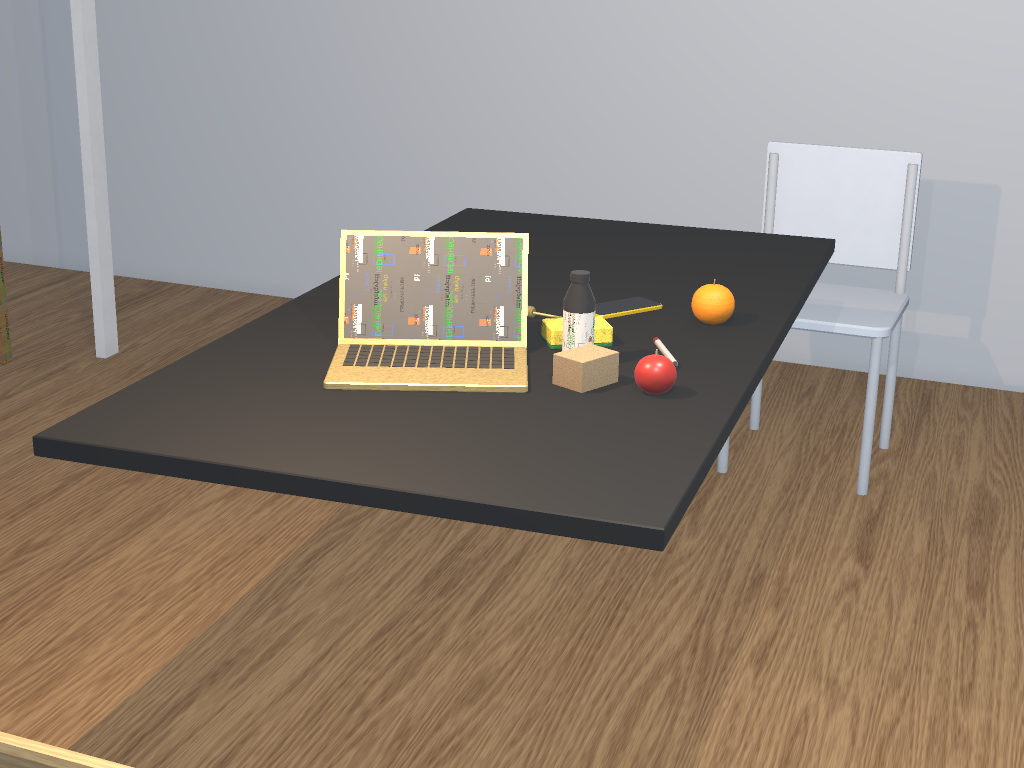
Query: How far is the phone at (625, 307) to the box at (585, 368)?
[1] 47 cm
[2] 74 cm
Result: [1]
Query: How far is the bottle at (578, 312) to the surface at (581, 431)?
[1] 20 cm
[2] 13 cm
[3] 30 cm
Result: [3]
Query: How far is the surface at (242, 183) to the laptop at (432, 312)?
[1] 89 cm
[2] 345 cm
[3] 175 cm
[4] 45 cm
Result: [2]
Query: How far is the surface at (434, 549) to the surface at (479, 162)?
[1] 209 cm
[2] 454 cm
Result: [1]
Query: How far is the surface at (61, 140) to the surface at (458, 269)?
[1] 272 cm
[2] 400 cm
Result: [2]
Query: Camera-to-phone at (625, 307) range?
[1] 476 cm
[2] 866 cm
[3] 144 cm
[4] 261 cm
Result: [4]
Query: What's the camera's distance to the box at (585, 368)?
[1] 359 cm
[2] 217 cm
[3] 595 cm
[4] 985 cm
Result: [2]
